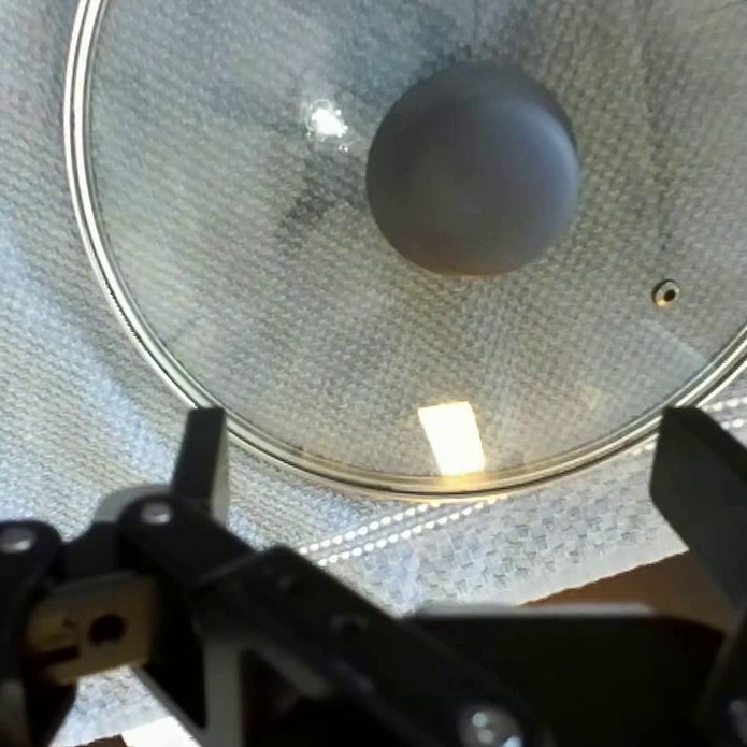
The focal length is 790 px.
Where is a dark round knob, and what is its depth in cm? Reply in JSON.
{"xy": [471, 181], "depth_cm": 21.0}
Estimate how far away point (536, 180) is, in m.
0.209
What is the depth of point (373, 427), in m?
0.311
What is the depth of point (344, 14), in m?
0.253
